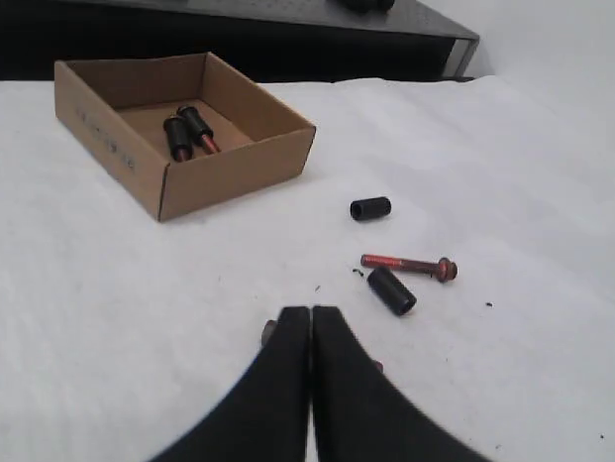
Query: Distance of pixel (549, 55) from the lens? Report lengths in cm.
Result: around 76.9 cm
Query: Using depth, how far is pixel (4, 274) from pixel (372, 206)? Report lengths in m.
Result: around 0.259 m
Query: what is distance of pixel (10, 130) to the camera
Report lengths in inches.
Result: around 14.1 in
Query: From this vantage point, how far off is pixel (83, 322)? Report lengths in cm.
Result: around 25.7 cm
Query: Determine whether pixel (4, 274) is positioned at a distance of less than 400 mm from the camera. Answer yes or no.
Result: yes
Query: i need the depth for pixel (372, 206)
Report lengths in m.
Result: around 0.401 m
